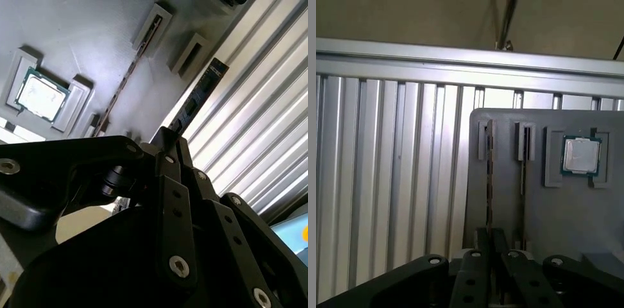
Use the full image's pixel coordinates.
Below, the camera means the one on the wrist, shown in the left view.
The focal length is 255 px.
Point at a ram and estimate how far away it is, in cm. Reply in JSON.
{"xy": [201, 95], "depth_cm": 15.0}
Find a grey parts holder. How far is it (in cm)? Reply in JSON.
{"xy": [83, 99], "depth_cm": 22.6}
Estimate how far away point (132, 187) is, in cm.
10.9
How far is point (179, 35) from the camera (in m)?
0.211
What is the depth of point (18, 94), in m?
0.221
